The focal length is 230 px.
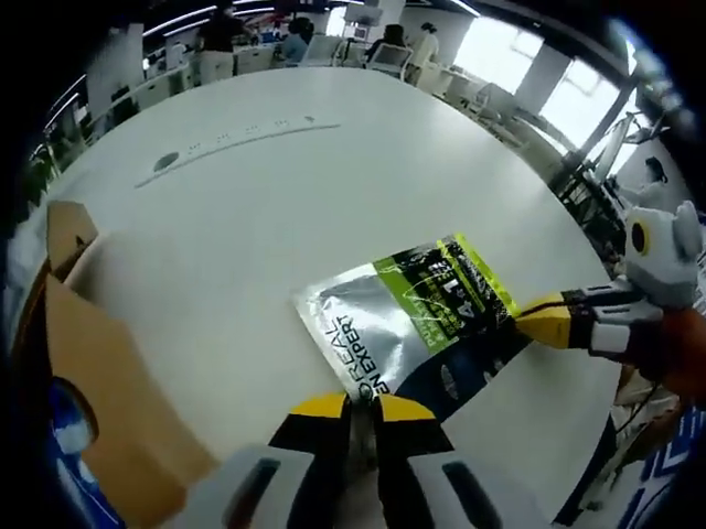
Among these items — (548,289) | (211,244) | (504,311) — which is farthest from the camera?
(548,289)

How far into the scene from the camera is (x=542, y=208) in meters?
0.30

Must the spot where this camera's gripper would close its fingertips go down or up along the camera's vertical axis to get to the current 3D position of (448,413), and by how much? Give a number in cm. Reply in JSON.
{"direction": "down", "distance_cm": 3.2}

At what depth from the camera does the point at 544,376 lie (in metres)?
0.15

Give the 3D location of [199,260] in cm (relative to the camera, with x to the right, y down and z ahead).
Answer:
(-12.2, -1.9, 14.2)

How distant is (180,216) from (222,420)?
17.3 centimetres

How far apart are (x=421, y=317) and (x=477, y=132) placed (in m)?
0.51

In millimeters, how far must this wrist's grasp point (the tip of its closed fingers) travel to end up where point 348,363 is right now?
11

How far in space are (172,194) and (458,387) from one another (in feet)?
1.01

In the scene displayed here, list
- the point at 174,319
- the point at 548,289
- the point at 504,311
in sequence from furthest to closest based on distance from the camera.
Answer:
the point at 548,289
the point at 504,311
the point at 174,319

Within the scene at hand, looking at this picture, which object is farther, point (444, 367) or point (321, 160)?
point (321, 160)

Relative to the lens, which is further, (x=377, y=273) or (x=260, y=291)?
(x=377, y=273)

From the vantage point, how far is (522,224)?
0.25 metres

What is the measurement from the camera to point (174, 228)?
0.488 ft

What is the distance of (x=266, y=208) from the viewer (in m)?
0.17

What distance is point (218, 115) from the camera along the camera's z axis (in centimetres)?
25.6

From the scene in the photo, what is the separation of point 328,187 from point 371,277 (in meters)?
0.10

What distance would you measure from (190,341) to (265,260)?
3.04 inches

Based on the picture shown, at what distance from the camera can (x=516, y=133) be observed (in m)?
1.54

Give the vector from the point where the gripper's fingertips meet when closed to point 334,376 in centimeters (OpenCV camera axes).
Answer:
(-1.4, 0.2, 0.3)

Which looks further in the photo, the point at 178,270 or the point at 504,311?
the point at 504,311

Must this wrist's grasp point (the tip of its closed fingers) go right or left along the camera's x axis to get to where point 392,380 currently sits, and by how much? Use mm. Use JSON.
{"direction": "right", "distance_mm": 20}

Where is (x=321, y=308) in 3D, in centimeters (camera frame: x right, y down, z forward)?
(-2.6, 1.4, 14.4)

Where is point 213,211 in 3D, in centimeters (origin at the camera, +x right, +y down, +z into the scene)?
(-13.0, -6.5, 16.4)

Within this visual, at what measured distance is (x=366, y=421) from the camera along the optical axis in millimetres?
118

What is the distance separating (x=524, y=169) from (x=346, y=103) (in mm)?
405

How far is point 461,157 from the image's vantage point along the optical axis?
301 millimetres
